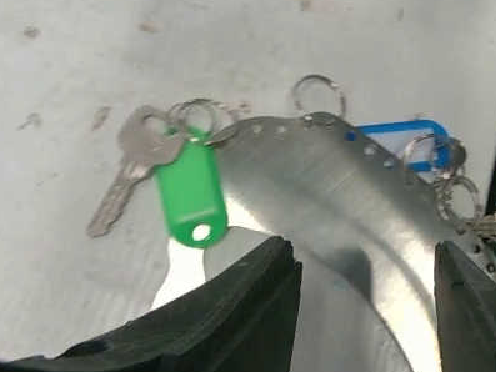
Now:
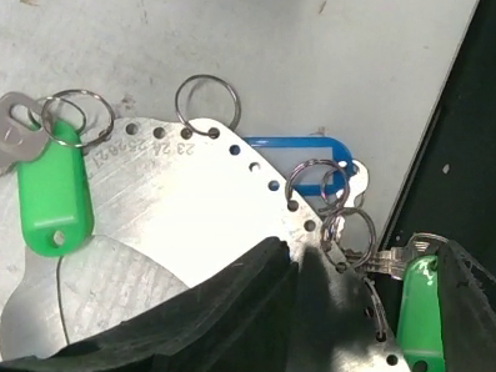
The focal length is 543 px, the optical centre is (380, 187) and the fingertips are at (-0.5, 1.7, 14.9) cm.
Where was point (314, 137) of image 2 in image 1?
[415, 121]
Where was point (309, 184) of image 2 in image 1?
[418, 161]
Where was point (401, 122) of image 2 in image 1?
[484, 104]
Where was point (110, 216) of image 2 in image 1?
[243, 207]
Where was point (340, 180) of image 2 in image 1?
[443, 155]
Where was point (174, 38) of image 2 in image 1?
[279, 49]
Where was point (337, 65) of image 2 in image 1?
[422, 61]
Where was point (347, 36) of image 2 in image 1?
[425, 37]
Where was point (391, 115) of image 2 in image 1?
[474, 98]
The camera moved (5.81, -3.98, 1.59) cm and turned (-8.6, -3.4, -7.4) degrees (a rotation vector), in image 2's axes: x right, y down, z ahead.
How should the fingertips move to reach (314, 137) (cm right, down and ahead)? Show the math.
In image 1: (415, 121)
Lens distortion: small
Corrected for the turn = (415, 121) rotated by (8.6, 3.4, 7.4) degrees = (463, 43)
Shift in x = 463 - 314 = 149 px
Pixels from centre = 463 - 380 = 83 px
Depth = (focal length · move right - pixels from centre · move ahead) / shift = (543 · 5.81 - 83 · 1.59) / 149 = (3154.83 - 131.97) / 149 = 3022.86 / 149 = 20.3 cm
Right of the camera = (x - centre x) · depth / focal length = (314 - 380) · 20.3 / 543 = -2.5 cm
Down from the camera = (y - centre y) · depth / focal length = (137 - 187) · 20.3 / 543 = -1.9 cm
From the fingertips = (right, down, depth) - fingertips = (-2.5, -1.9, 20.3) - (-0.5, 1.7, 14.9) = (-2.0, -3.6, 5.4) cm
Would closing now pinch that exact spot? no
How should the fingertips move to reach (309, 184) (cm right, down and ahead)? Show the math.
In image 1: (418, 161)
Lens distortion: small
Corrected for the turn = (418, 161) rotated by (8.6, 3.4, 7.4) degrees = (460, 85)
Shift in x = 460 - 309 = 151 px
Pixels from centre = 460 - 380 = 80 px
Depth = (focal length · move right - pixels from centre · move ahead) / shift = (543 · 5.81 - 80 · 1.59) / 151 = (3154.83 - 127.2) / 151 = 3027.63 / 151 = 20.1 cm
Right of the camera = (x - centre x) · depth / focal length = (309 - 380) · 20.1 / 543 = -2.6 cm
Down from the camera = (y - centre y) · depth / focal length = (184 - 187) · 20.1 / 543 = -0.1 cm
From the fingertips = (right, down, depth) - fingertips = (-2.6, -0.1, 20.1) - (-0.5, 1.7, 14.9) = (-2.1, -1.8, 5.2) cm
Would closing now pinch that exact spot? no
